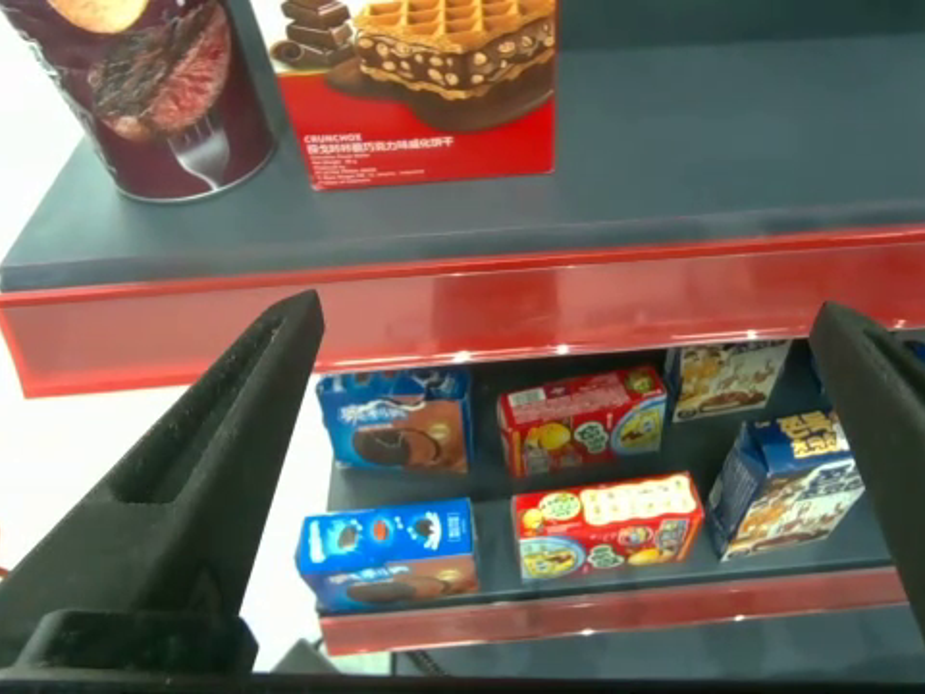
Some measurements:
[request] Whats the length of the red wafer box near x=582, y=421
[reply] 4.8 in
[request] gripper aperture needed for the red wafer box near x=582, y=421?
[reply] 2.7 in
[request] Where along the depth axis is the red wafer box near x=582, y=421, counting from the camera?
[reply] 18.3 in
